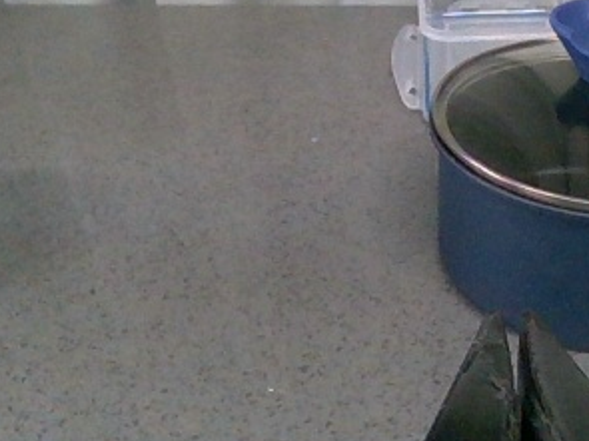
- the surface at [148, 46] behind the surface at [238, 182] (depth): 19 cm.
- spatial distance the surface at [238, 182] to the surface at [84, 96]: 18 cm.
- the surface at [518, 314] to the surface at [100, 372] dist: 19 cm.
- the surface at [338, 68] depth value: 63 cm.
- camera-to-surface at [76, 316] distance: 42 cm.
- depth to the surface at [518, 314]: 36 cm.
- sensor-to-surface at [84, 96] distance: 63 cm.
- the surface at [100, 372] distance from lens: 39 cm.
